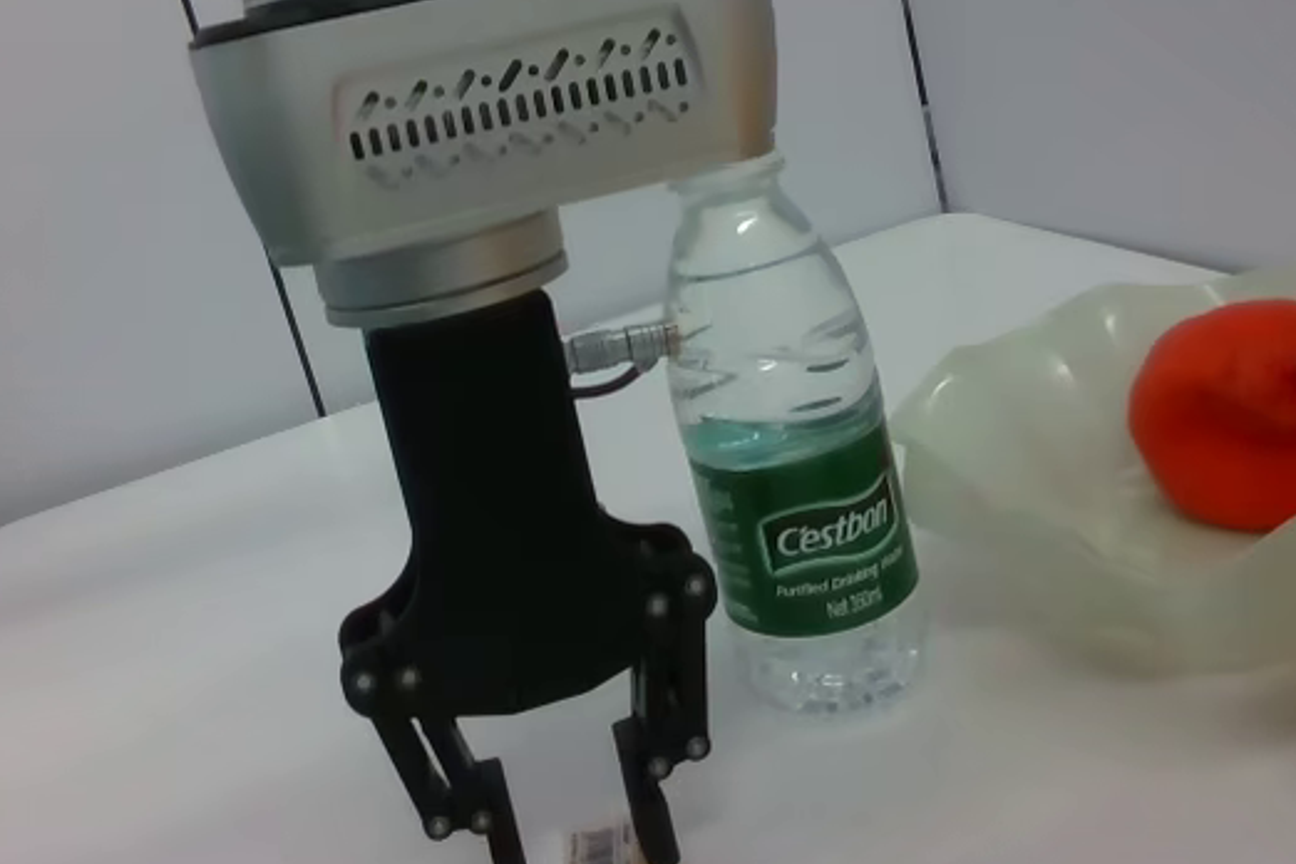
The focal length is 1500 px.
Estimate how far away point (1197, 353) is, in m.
0.482
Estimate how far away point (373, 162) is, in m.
0.298
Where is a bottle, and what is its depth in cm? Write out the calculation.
Pixel: (778, 398)
Edge pixels: (691, 460), (883, 417)
Apparent size = sqrt((883 - 691)**2 + (460 - 417)**2) = 197 px
True size ~ 5.6 cm
Distance from the camera = focal length * true size / apparent size = 1500 * 5.6 / 197 = 42.6 cm
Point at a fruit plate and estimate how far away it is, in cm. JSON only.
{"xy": [1026, 472], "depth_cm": 52.0}
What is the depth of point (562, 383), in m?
0.336
